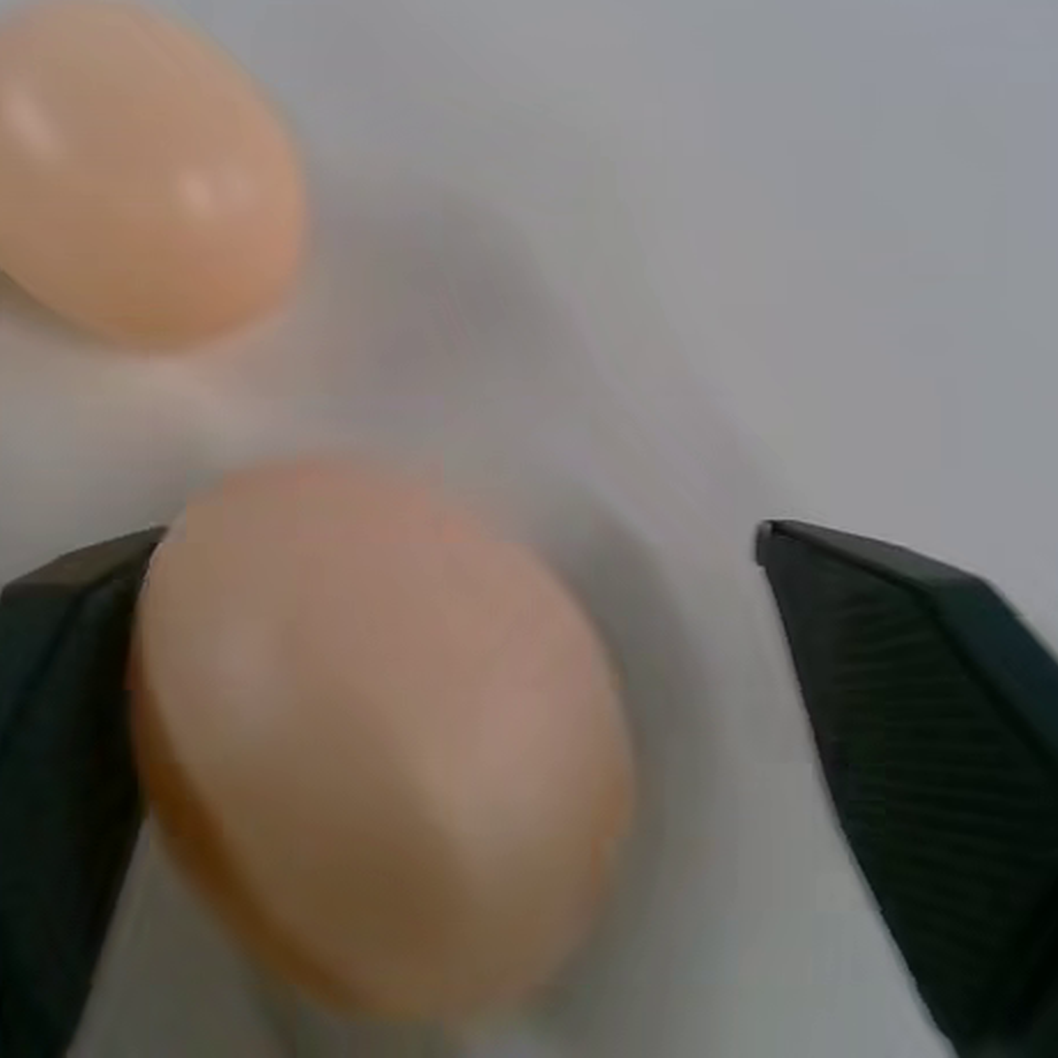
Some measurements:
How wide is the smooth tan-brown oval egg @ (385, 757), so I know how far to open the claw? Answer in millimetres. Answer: Probably around 46 mm.
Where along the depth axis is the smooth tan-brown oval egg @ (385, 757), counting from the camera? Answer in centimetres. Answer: Its depth is about 6.8 cm.
